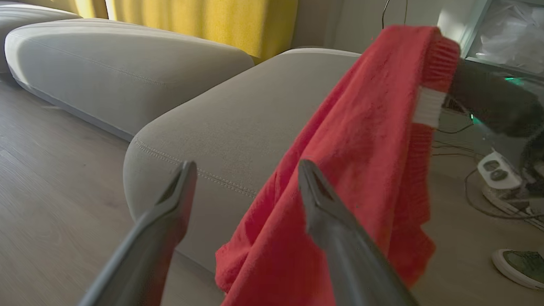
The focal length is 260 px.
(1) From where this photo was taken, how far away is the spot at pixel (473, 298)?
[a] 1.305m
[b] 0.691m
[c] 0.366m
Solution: [b] 0.691m
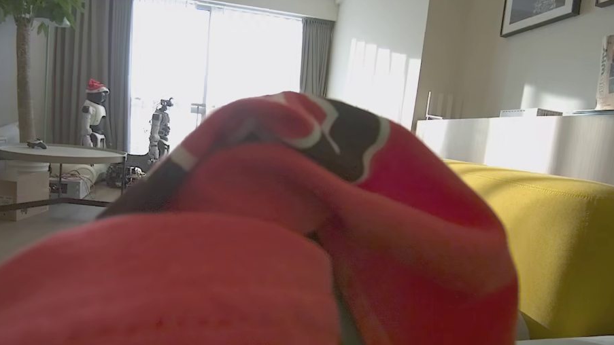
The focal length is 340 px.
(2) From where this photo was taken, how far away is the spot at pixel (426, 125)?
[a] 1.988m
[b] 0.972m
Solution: [a] 1.988m
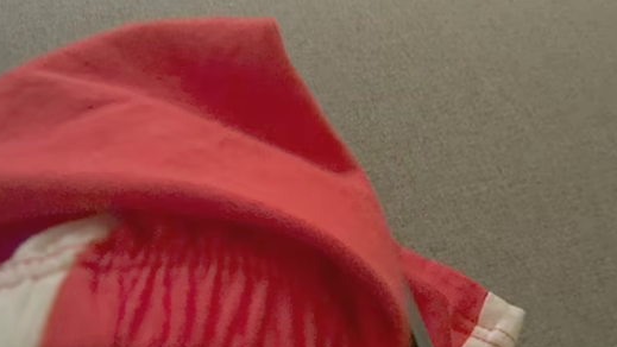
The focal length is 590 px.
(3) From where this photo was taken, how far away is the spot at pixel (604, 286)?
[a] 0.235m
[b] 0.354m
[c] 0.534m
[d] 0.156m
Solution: [a] 0.235m
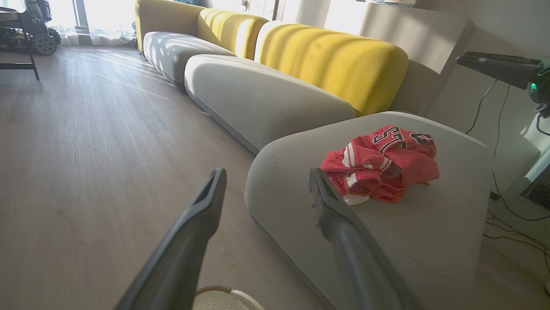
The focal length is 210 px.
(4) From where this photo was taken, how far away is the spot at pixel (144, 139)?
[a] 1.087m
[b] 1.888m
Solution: [a] 1.087m
